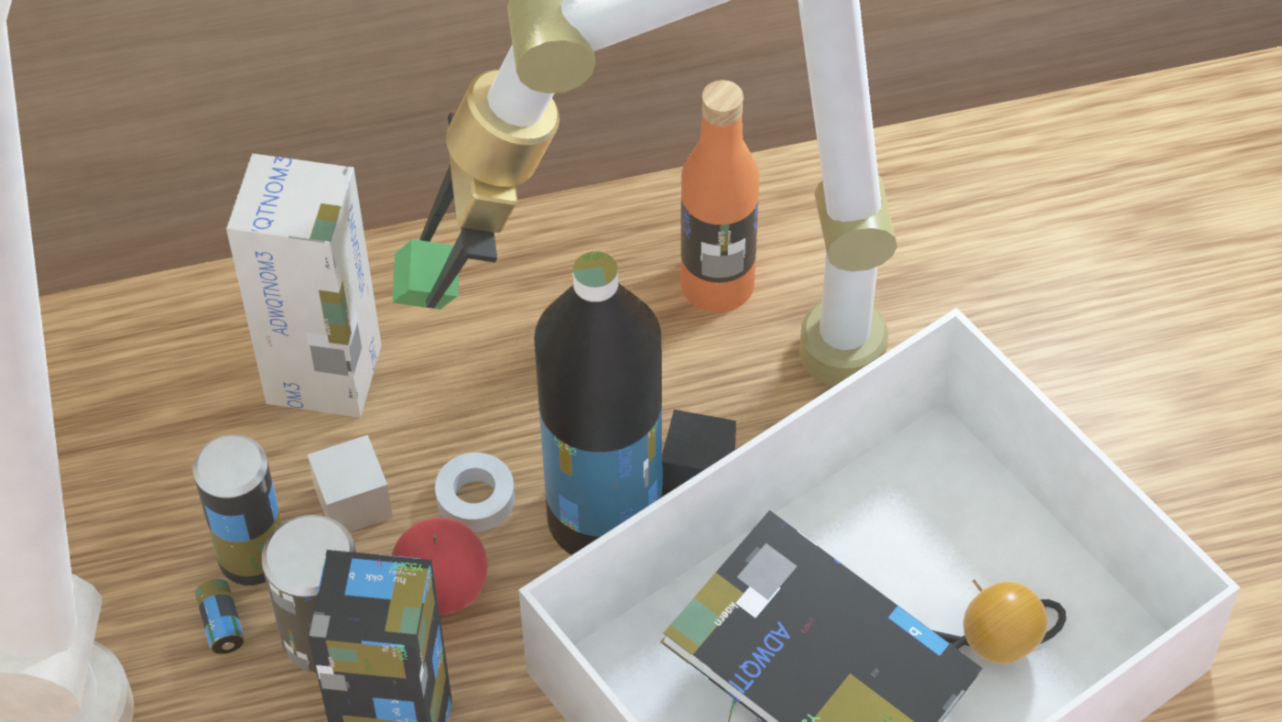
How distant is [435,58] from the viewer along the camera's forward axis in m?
2.108

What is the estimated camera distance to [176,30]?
2010 millimetres

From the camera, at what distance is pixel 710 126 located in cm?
192.8

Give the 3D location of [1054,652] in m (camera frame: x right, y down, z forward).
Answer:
(0.303, 0.214, 1.908)

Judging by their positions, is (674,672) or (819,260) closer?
(674,672)

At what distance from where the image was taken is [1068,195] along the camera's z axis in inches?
84.82

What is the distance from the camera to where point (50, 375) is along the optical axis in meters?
2.060

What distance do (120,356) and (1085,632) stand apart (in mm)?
784

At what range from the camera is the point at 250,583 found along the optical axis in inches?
76.41

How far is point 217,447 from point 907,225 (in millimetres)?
616

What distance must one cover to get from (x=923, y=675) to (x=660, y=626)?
211 millimetres

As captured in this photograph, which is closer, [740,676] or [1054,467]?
[740,676]

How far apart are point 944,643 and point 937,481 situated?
18.9 cm

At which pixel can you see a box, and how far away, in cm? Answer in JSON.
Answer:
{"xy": [379, 639], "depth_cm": 169.3}

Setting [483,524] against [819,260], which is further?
[819,260]

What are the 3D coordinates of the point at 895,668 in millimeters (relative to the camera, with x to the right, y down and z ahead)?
(178, 215, 1822)

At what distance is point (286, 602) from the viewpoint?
5.983ft

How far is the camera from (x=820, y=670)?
181.3 centimetres

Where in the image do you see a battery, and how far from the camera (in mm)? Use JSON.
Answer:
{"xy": [220, 617], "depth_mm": 1905}
